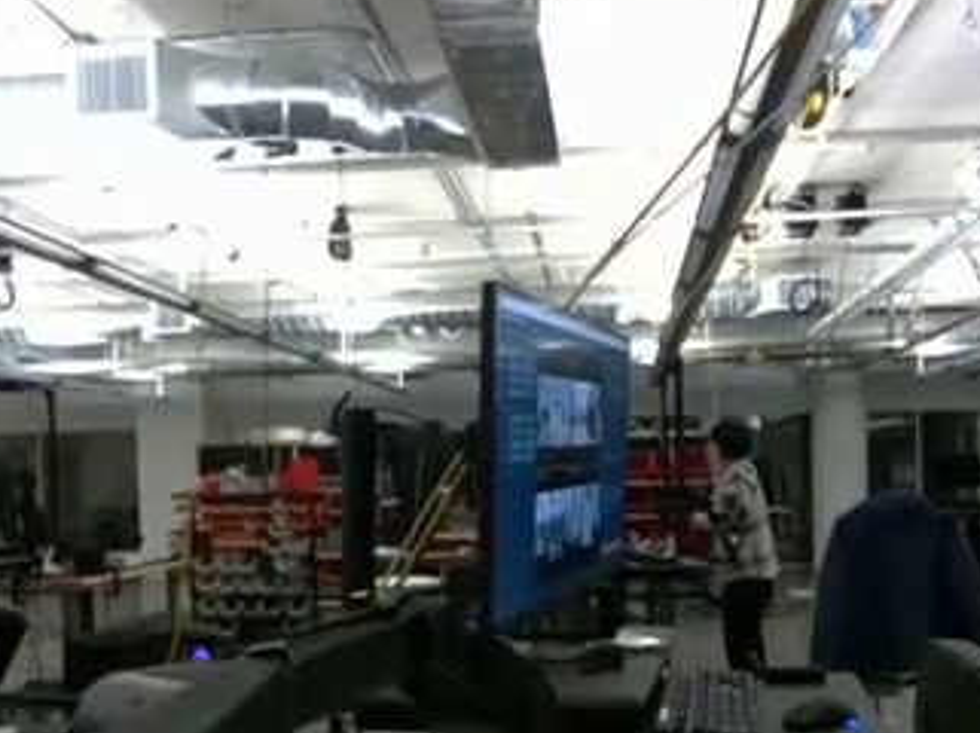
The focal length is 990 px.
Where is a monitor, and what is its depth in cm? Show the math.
Pixel: (551, 456)
Opposite edges: (549, 607), (556, 311)
Apparent size = sqrt((556 - 549)^2 + (607 - 311)^2) = 296 px
Physical size: about 41.8 cm
Distance = focal length * physical size / apparent size = 990 * 41.8 / 296 = 139.8 cm
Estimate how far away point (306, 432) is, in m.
5.799
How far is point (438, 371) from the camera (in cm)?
583.6
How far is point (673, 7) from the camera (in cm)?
364.0
